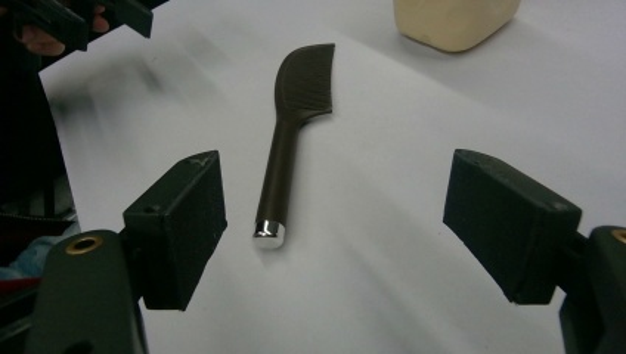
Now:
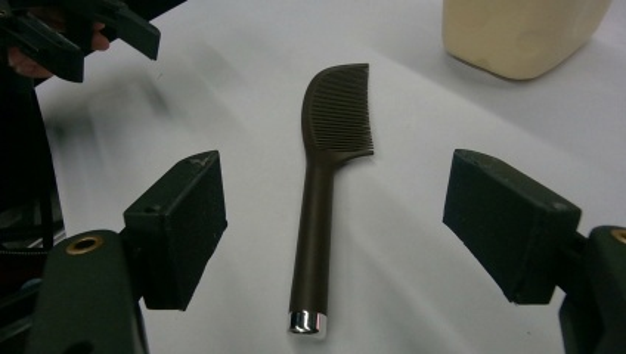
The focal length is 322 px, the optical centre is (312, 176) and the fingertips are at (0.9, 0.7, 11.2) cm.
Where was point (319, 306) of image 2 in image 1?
[279, 217]
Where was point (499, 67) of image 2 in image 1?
[438, 41]
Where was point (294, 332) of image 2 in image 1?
[257, 236]
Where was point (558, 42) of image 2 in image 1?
[482, 17]
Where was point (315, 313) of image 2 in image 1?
[275, 222]
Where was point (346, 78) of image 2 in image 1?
[314, 56]
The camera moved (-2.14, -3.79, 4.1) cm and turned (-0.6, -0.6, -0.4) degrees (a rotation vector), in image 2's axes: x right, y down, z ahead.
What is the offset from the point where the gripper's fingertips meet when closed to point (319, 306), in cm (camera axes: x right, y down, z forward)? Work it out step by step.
Match in image 1: (279, 217)
Lens distortion: small
With the camera's turn undone = (279, 217) rotated by (0.6, 0.6, 0.4) degrees = (282, 213)
Shift in y = 213 - 306 = -93 px
Pixels from centre = 213 - 176 = 37 px
Depth = (focal length * move down - pixels from centre * move ahead) / shift = (322 * (-3.79) - 37 * 4.1) / (-93) = (-1220.38 - 151.7) / (-93) = -1372.08 / (-93) = 14.8 cm
Right of the camera = (x - centre x) * depth / focal length = (319 - 312) * 14.8 / 322 = 0.3 cm
Down from the camera = (y - centre y) * depth / focal length = (306 - 176) * 14.8 / 322 = 6.0 cm
From the fingertips = (right, down, depth) - fingertips = (0.3, 6.0, 14.8) - (0.9, 0.7, 11.2) = (-0.6, 5.3, 3.6) cm
Between the fingers? no
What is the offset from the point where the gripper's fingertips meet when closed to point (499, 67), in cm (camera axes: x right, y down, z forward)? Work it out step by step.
Match in image 1: (438, 41)
Lens distortion: small
With the camera's turn undone = (438, 41) rotated by (0.6, 0.6, 0.4) degrees = (443, 37)
Shift in x = 443 - 499 = -56 px
Pixels from centre = 443 - 312 = 131 px
Depth = (focal length * move right - pixels from centre * move ahead) / shift = (322 * (-2.14) - 131 * 4.1) / (-56) = (-689.08 - 537.1) / (-56) = -1226.18 / (-56) = 21.9 cm
Right of the camera: about 12.8 cm
Down from the camera: about -7.6 cm
From the fingertips = (right, down, depth) - fingertips = (12.8, -7.6, 21.9) - (0.9, 0.7, 11.2) = (11.9, -8.3, 10.7) cm
Between the fingers? no
